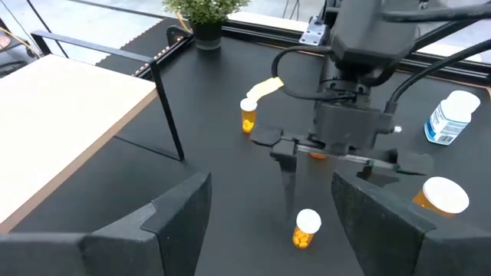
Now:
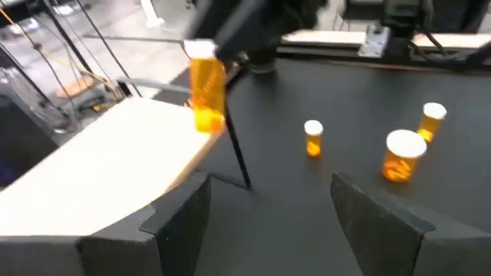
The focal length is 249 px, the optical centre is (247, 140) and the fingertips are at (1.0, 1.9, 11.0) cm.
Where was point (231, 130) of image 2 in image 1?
[163, 99]
